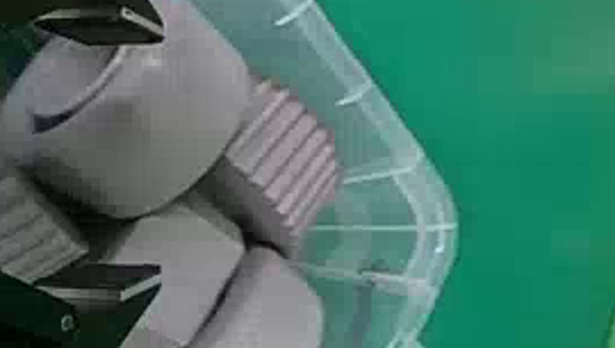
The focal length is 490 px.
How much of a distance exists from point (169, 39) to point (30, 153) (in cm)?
6.6

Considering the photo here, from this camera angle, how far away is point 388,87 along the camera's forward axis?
447 mm

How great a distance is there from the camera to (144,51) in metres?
0.192

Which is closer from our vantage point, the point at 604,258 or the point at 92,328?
the point at 92,328

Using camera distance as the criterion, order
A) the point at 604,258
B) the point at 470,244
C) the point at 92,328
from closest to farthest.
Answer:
the point at 92,328 → the point at 470,244 → the point at 604,258

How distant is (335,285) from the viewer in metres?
0.300

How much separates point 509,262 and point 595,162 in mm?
261

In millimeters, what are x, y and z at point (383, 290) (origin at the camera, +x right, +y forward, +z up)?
(42, 266, -63)

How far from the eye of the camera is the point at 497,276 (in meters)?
0.505

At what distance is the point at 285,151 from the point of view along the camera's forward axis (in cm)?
24.3

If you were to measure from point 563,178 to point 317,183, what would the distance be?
1.556 ft

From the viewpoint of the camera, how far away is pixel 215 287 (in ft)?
0.770

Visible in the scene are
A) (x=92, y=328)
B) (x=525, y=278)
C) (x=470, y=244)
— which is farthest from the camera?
(x=525, y=278)

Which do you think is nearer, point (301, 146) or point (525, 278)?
point (301, 146)

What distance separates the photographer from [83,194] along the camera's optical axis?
209mm

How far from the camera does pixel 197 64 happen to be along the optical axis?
0.676ft

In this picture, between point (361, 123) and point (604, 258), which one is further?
point (604, 258)

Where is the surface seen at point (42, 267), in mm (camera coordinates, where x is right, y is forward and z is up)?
(-97, 196, -34)

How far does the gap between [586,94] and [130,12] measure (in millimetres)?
695

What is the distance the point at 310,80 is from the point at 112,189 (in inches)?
3.94

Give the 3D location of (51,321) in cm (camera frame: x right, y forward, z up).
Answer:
(-5.5, 11.5, -3.2)

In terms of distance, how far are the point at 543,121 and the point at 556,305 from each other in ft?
0.746

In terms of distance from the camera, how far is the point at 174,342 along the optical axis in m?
0.223
